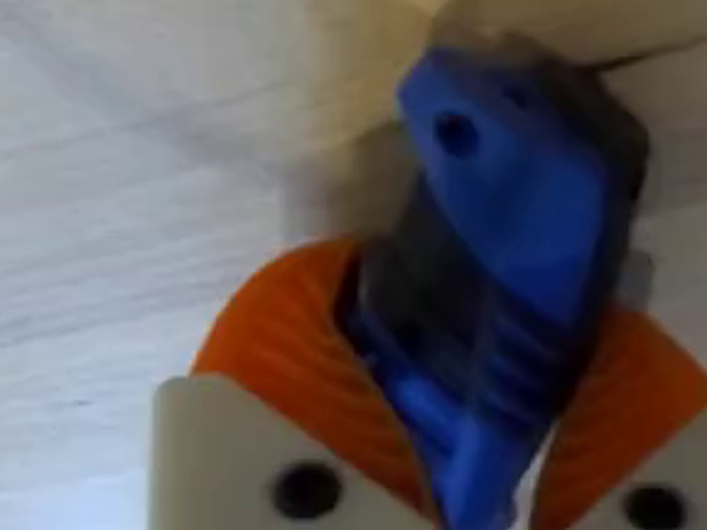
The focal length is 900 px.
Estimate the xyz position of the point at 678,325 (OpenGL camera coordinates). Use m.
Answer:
(0.074, -0.014, -0.198)

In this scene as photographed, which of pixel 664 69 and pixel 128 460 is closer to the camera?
pixel 664 69

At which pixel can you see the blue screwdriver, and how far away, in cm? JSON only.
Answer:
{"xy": [509, 209], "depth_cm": 16.3}

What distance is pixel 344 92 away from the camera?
0.577 feet

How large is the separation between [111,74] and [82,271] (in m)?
0.050

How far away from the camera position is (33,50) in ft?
0.590

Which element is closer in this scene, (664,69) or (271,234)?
(664,69)

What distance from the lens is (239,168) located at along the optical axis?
189 mm

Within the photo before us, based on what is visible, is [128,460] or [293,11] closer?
[293,11]

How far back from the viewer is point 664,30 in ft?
0.523

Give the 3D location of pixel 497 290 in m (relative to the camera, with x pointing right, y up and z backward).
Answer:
(0.027, -0.005, -0.167)

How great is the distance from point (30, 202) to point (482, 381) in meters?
0.103

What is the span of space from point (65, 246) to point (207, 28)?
0.207ft

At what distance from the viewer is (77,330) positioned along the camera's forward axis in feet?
0.723

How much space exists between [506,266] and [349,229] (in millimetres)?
41

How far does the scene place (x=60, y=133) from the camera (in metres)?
0.190

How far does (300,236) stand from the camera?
197 mm

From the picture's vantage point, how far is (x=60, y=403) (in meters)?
0.235
